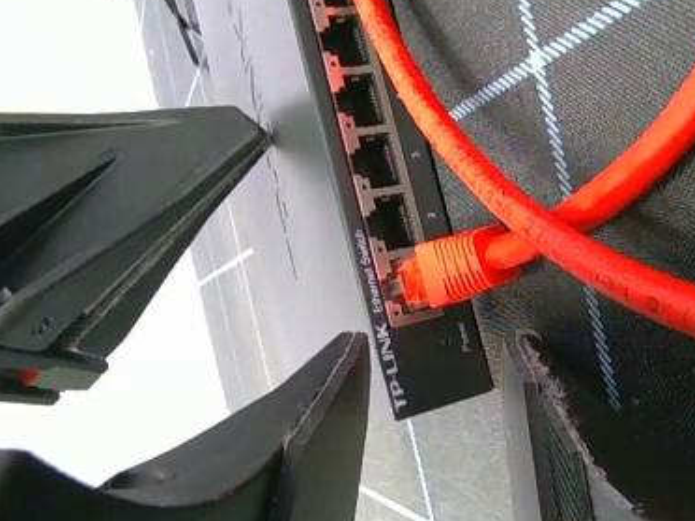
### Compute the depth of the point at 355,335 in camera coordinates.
0.147 m

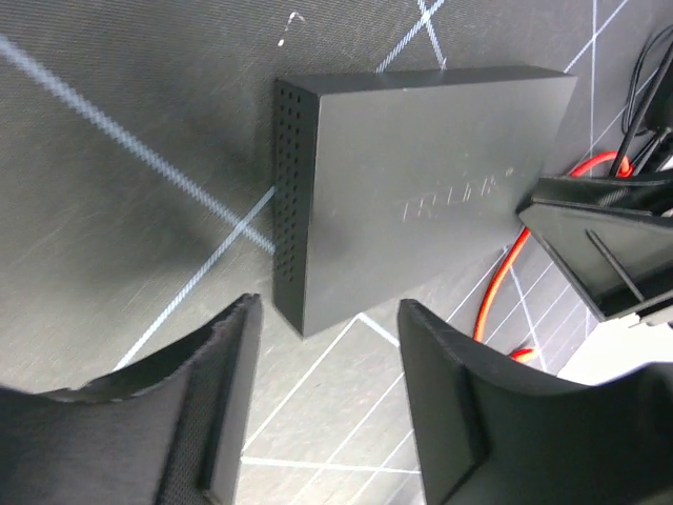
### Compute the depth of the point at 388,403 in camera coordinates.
0.326 m

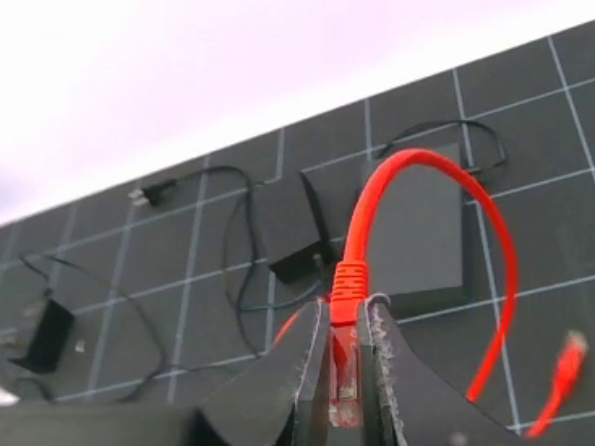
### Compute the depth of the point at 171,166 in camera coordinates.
0.839 m

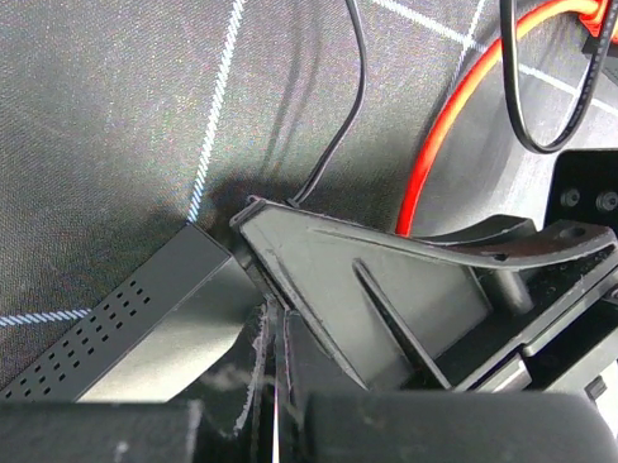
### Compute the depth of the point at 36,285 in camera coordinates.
0.127 m

